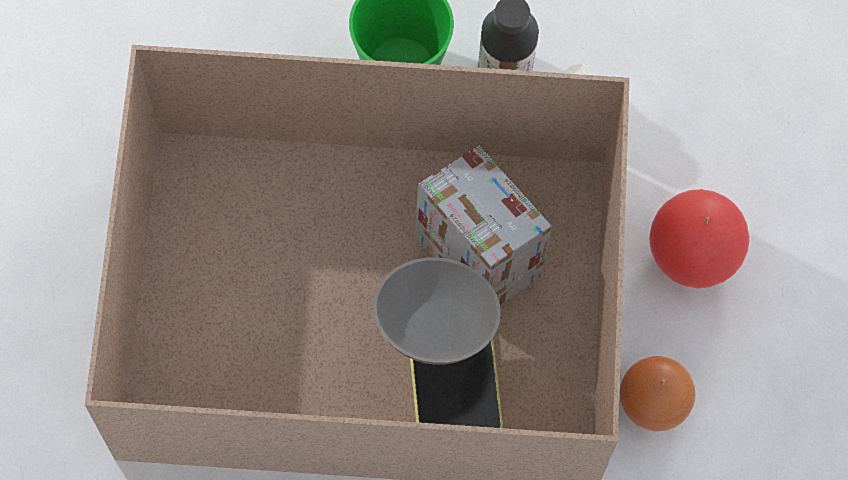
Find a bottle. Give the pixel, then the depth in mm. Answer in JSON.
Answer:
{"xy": [509, 37], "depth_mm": 1657}

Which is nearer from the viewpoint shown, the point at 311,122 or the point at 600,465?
the point at 600,465

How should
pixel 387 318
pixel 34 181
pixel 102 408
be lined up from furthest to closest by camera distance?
pixel 34 181 > pixel 387 318 > pixel 102 408

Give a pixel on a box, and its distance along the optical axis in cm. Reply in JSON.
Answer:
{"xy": [482, 223], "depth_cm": 159.5}

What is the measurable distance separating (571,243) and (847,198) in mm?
248

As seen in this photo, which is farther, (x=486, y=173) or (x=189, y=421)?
(x=486, y=173)

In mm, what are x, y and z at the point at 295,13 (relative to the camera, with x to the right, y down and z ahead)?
(-116, -205, 1772)

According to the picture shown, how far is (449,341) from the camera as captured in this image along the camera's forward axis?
1.593 m

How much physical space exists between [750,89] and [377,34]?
33.7cm

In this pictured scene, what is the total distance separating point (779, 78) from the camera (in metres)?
1.757

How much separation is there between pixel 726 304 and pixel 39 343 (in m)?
0.587

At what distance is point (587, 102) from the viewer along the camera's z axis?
160.8cm

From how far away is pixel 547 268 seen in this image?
1.687 meters

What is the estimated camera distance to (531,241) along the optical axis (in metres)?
1.593

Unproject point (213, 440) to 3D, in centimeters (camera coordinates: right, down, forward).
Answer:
(-16.6, 15.8, 154.1)

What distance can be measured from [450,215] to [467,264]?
0.047 m

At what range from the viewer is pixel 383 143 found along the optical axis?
171.6cm

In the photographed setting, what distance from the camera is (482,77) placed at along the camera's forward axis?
1.576 m

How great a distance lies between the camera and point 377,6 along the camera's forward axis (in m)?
1.708
